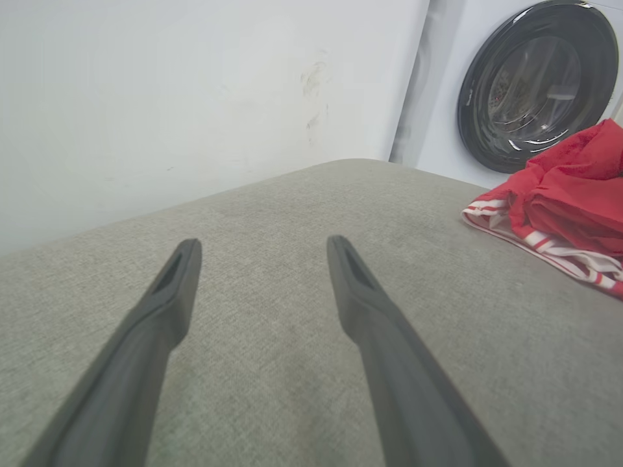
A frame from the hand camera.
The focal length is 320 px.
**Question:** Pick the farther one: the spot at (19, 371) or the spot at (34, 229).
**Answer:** I think the spot at (34, 229).

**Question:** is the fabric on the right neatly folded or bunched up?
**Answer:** it's bunched up in a loose heap.

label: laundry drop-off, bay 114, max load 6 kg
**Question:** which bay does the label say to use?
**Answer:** bay 114

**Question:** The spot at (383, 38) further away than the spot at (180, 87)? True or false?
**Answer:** True

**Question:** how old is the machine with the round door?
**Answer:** can't tell from a photo

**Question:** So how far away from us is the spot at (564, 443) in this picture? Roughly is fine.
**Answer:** About 146 millimetres from the camera.

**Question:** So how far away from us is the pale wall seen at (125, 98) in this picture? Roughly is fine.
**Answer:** Estimated at 384 millimetres.

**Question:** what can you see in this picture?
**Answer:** there's a red and white cloth, a white machine with a round dark-rimmed door, a pale wall, a grey-beige floor and two gripper fingers.

